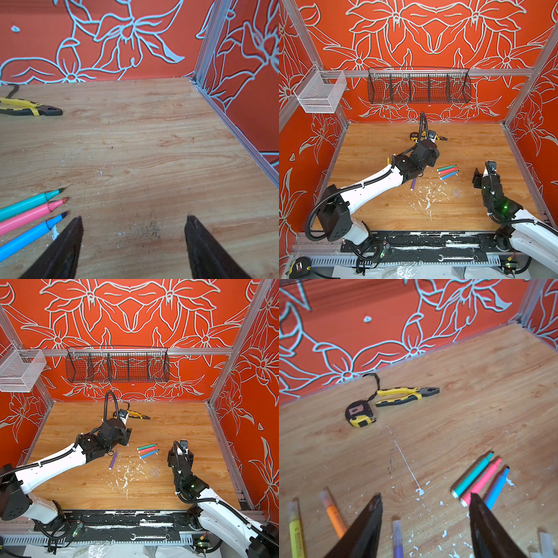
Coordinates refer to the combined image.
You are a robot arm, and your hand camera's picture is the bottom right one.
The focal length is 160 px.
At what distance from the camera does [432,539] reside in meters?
0.279

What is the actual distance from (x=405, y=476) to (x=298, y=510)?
0.218 m

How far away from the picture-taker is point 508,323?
58.6 centimetres

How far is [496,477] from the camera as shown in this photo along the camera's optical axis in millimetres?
317

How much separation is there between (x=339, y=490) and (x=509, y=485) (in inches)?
13.62

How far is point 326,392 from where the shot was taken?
0.478m

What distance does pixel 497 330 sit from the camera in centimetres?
55.8

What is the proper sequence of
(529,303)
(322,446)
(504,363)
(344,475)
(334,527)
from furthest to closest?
(529,303)
(504,363)
(322,446)
(344,475)
(334,527)

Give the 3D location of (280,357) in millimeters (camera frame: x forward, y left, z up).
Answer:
(404, 354, 147)

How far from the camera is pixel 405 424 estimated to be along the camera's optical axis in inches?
15.64

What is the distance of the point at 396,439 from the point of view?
1.247 ft

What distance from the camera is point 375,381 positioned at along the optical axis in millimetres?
481

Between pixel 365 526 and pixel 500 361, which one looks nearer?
pixel 365 526

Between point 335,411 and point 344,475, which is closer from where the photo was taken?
point 344,475

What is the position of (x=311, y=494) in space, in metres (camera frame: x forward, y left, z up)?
(0.337, 0.223, -0.147)

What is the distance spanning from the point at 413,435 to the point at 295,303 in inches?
14.88

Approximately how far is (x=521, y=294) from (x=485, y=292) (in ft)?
0.547
